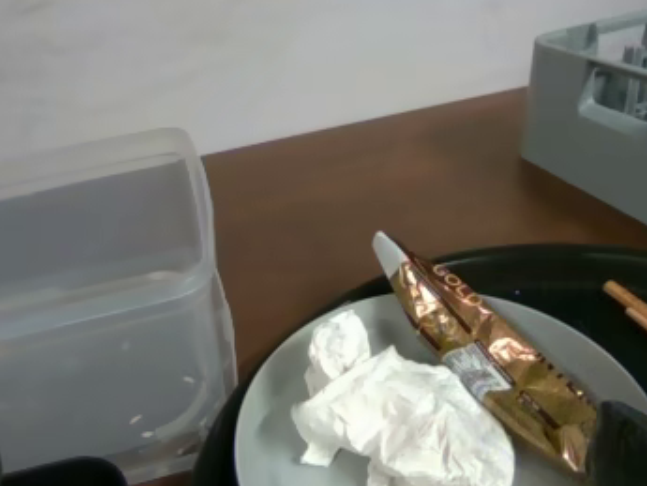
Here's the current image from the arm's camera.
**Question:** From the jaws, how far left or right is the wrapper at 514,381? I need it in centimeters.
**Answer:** Maybe 10.3 centimetres to the right.

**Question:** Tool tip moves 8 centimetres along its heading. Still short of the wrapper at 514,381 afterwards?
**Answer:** yep

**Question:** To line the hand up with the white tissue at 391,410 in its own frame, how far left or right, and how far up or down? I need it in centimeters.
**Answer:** Move 4.1 centimetres to the right and 11.8 centimetres down.

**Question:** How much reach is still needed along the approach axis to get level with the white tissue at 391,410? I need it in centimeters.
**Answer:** About 13.3 centimetres along the axis.

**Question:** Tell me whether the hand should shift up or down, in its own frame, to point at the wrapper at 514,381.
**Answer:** For pointing at the wrapper at 514,381, the required vertical shift in the gripper's frame is down.

